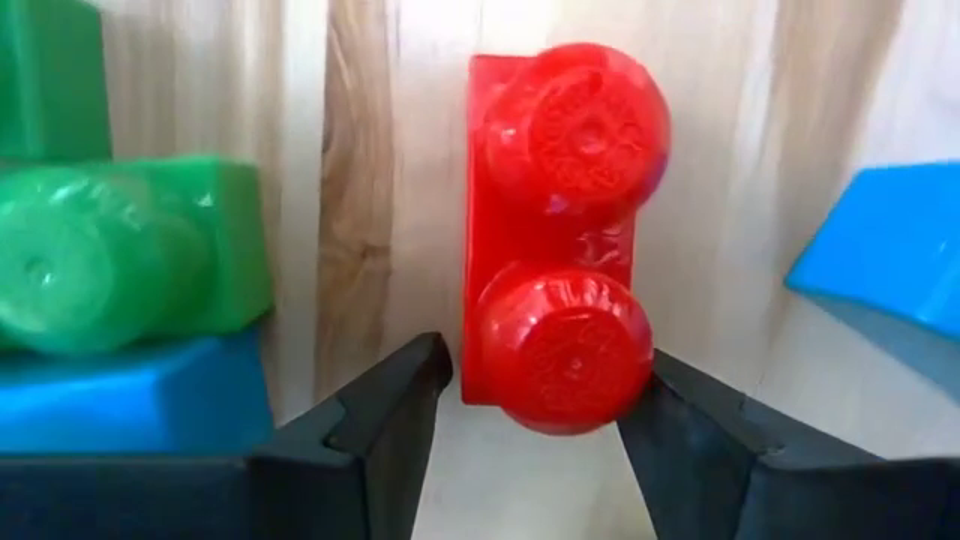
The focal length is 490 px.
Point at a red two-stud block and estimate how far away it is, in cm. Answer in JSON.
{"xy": [563, 248], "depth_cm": 8.1}
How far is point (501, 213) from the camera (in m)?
0.08
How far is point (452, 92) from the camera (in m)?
0.10
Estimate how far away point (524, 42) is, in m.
0.10
